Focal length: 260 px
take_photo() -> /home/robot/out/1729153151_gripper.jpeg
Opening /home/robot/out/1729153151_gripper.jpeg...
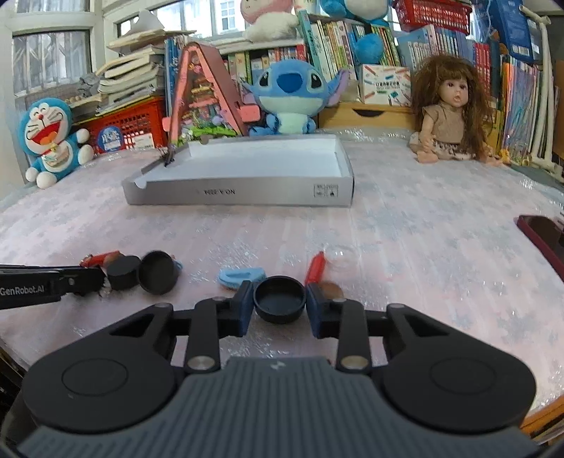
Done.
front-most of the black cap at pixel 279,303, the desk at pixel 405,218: the black cap
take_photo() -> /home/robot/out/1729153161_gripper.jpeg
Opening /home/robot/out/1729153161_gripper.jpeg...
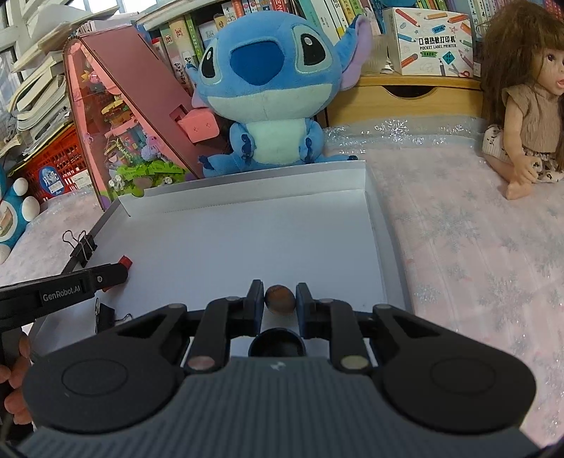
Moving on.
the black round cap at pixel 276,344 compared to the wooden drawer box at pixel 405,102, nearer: the black round cap
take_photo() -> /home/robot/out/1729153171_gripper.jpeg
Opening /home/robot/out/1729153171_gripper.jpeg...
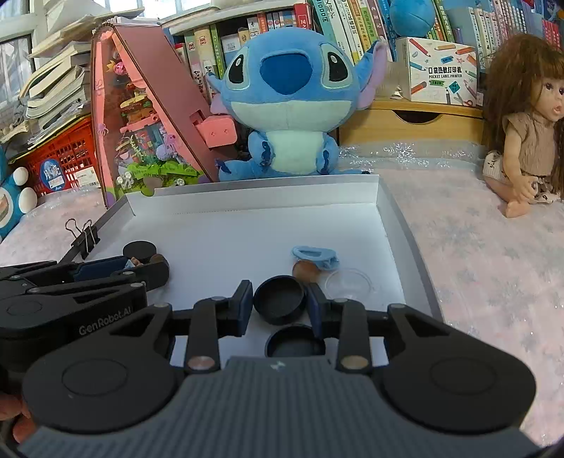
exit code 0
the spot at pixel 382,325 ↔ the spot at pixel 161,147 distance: 28.8 centimeters
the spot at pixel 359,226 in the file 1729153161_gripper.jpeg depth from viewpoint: 21.2 centimeters
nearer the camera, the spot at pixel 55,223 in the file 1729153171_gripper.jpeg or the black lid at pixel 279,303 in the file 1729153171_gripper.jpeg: the black lid at pixel 279,303 in the file 1729153171_gripper.jpeg
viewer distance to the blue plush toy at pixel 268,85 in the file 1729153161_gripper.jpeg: 20.2 centimeters
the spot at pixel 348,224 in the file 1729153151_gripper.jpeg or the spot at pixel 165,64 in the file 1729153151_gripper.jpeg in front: the spot at pixel 348,224 in the file 1729153151_gripper.jpeg
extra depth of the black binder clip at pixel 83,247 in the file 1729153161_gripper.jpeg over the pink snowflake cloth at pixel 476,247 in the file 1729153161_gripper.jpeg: 5.8 centimeters
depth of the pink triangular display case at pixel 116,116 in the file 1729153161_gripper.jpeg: 25.1 centimeters
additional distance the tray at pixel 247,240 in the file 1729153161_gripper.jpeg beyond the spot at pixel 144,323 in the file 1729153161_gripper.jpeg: 15.3 centimeters
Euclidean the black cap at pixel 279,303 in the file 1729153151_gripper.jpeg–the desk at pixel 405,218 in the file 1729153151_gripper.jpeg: 18.6 centimeters
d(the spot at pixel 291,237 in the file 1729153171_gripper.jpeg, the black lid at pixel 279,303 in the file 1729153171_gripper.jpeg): 8.7 centimeters
